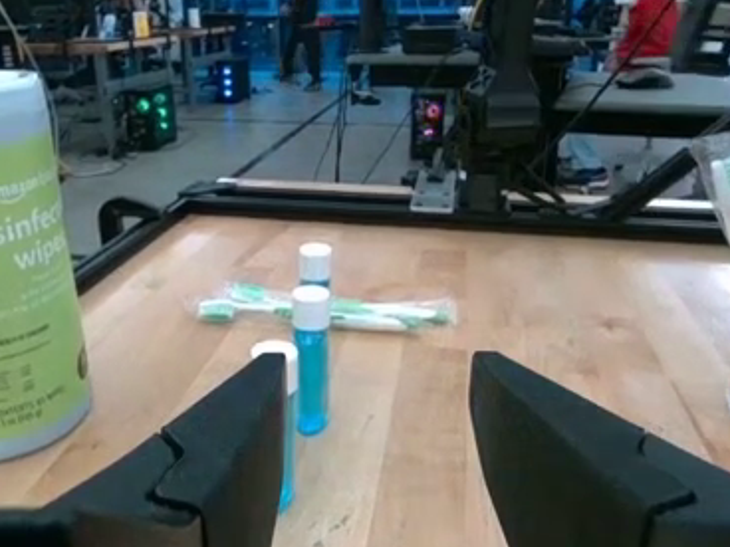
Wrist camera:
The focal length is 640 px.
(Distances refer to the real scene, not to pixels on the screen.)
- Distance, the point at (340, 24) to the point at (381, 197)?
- approx. 466.4 centimetres
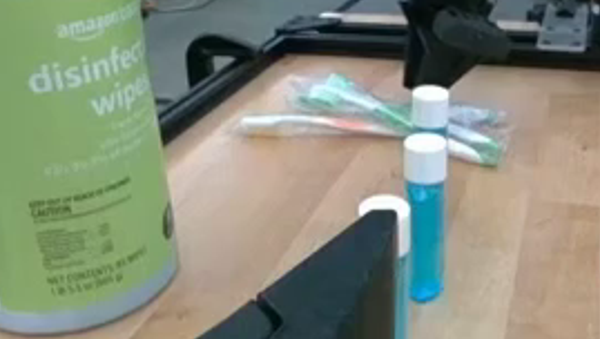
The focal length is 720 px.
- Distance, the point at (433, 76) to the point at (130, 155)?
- approx. 28.3 centimetres
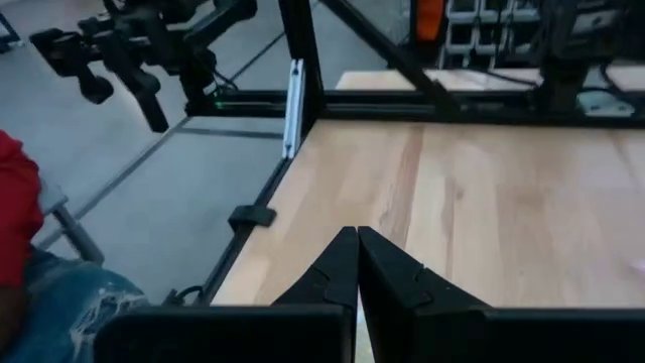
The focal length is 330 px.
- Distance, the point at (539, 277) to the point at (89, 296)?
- approx. 72.3 centimetres
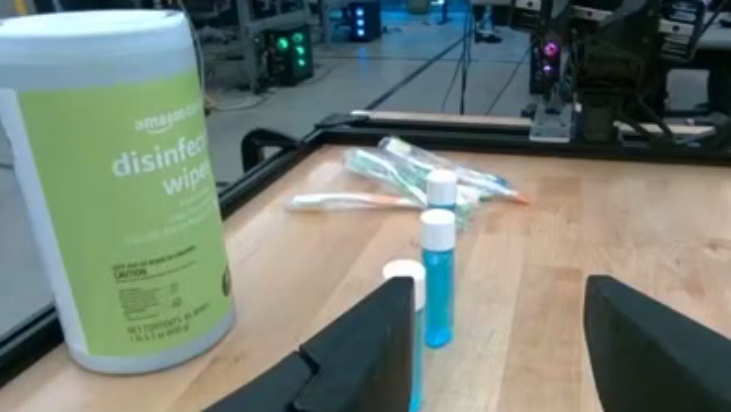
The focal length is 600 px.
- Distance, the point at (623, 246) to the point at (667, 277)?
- approx. 5.9 centimetres
